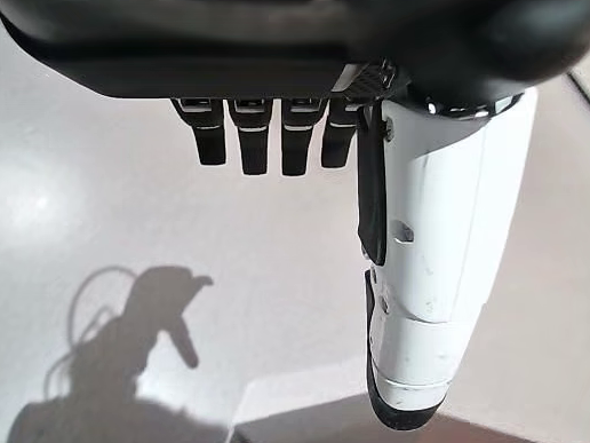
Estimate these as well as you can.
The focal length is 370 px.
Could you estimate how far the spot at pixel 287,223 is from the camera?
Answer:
74.9cm
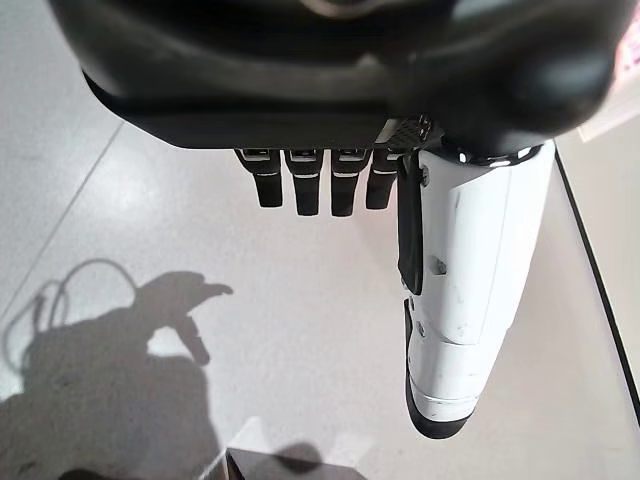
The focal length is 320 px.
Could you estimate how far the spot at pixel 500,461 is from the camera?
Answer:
81.4cm
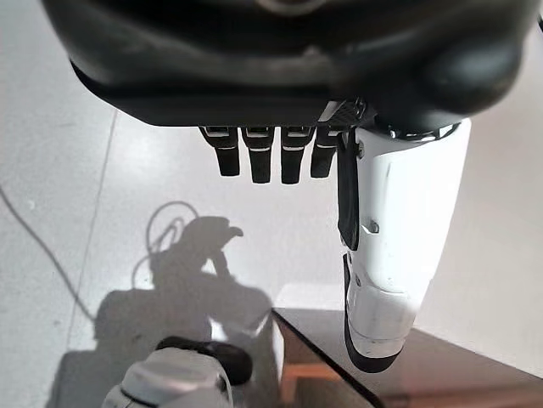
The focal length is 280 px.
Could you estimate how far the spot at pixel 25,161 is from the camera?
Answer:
52.5cm
